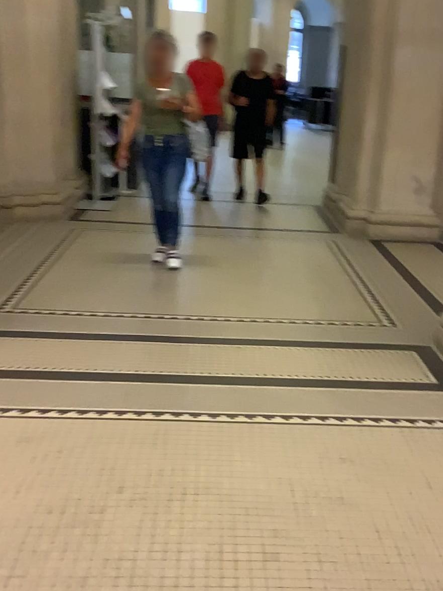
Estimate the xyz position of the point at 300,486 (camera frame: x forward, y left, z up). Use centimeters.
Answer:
(292, -29, -70)

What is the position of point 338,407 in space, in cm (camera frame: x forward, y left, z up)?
(363, -53, -51)

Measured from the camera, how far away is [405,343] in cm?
450

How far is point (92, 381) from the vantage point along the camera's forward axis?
3.81m

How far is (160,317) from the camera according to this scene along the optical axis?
4686 millimetres

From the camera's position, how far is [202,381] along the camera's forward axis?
389 centimetres

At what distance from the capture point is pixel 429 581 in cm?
236

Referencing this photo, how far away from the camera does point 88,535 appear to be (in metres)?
2.55

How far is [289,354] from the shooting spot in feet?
13.9

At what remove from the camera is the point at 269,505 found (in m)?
2.78

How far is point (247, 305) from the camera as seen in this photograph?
489 centimetres
